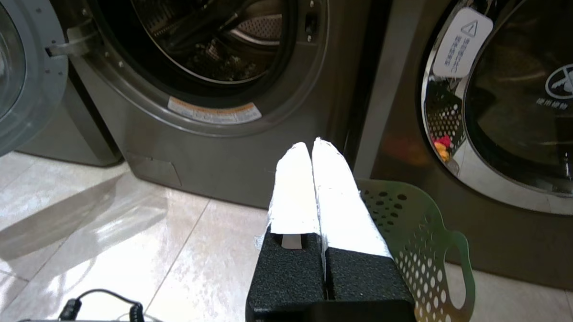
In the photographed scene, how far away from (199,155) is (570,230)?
0.86 metres

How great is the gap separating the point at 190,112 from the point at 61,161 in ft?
2.25

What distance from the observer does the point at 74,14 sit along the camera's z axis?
0.66m

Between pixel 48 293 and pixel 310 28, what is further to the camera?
pixel 48 293

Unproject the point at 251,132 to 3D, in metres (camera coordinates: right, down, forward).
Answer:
(-0.083, -0.068, 0.731)

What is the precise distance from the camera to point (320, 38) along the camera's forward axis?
1.868ft

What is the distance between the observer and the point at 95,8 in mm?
650

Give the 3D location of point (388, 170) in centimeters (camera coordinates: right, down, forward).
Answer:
(22.5, 2.1, 68.6)

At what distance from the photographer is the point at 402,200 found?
66.3cm

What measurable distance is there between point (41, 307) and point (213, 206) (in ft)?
1.65

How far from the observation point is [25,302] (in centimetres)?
77.9

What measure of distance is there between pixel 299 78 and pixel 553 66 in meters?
0.41

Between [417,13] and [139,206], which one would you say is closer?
[417,13]

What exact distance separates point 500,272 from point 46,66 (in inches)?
46.51

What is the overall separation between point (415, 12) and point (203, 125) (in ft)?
1.74

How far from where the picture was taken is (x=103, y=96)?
78.3 centimetres

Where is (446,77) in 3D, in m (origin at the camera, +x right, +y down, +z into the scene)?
(0.251, -0.132, 0.487)

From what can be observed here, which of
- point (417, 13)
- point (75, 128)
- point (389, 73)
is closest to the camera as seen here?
point (417, 13)

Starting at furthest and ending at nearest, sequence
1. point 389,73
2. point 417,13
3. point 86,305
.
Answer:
point 86,305
point 389,73
point 417,13

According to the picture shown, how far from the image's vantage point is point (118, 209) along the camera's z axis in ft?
3.19

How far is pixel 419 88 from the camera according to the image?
52.2cm

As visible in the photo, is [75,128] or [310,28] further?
[75,128]

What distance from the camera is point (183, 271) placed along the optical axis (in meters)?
0.83
